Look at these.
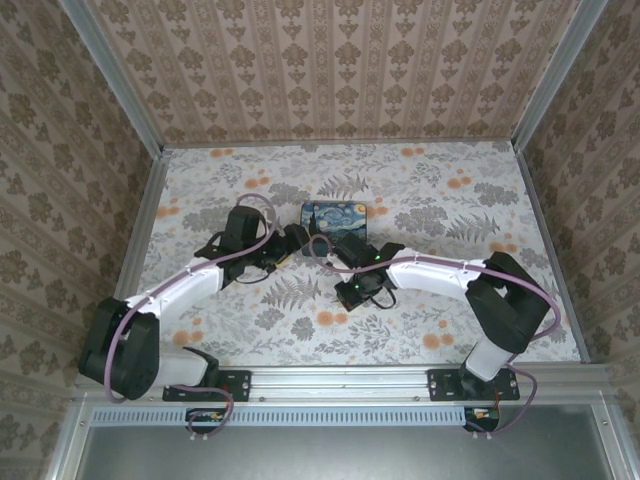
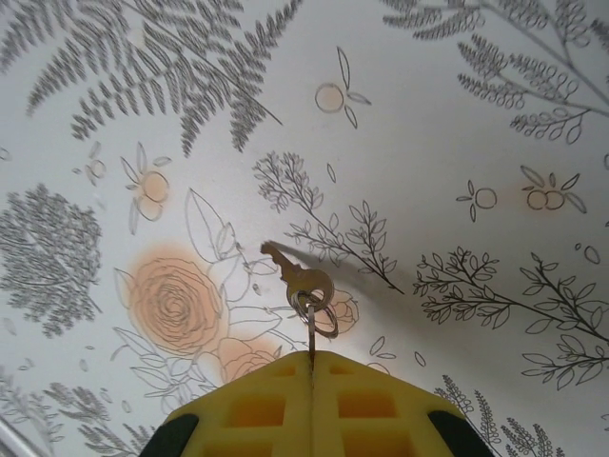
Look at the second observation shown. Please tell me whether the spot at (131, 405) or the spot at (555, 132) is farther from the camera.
spot at (131, 405)
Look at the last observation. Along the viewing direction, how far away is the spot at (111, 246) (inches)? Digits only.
5.4
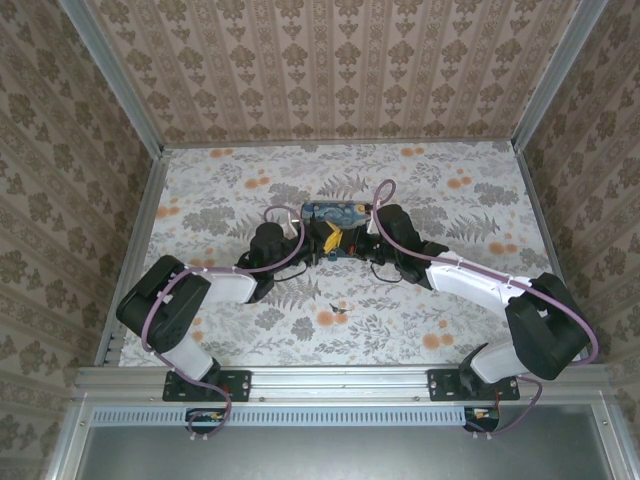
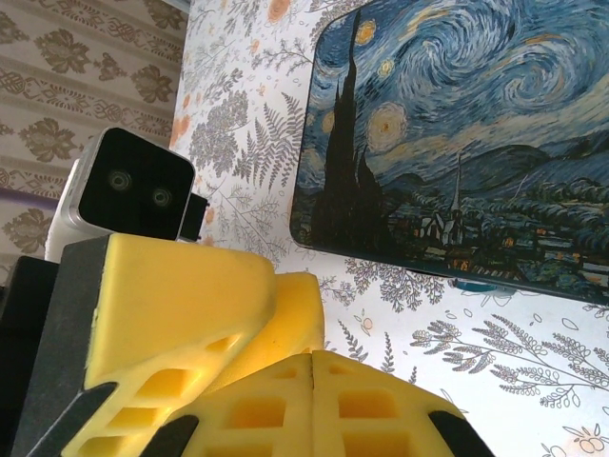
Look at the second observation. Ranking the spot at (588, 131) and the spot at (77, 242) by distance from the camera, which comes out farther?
spot at (77, 242)
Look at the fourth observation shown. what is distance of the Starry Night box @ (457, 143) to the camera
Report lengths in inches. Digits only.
5.6
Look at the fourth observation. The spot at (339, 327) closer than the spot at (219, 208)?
yes
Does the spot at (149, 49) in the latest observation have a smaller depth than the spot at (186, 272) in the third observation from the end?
no
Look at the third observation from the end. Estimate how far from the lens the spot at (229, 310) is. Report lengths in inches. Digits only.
5.1
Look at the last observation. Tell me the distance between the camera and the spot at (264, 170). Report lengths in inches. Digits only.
14.9
